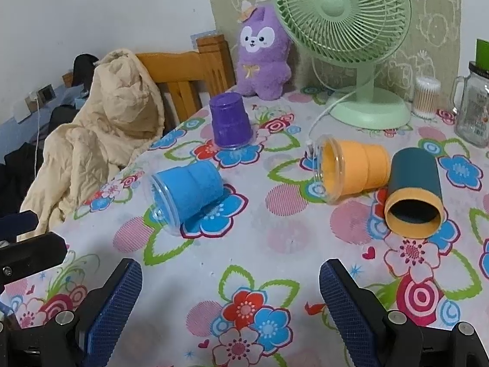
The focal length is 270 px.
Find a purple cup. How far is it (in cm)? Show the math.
Position in the image: (229, 120)
Opposite edges: (220, 93), (237, 148)
Span in the image = √((237 − 220)² + (148 − 93)²) = 58 px
True span ≈ 9.2 cm
Distance from the camera = focal length × true span / span in the image = 270 × 9.2 / 58 = 42.8 cm
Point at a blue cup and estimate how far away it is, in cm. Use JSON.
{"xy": [187, 194], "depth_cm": 29.1}
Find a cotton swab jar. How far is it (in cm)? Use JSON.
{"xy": [425, 96], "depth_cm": 38.6}
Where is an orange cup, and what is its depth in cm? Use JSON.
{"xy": [351, 168], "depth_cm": 26.3}
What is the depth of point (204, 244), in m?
0.294
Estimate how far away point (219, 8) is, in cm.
56.8
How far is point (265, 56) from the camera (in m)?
0.510
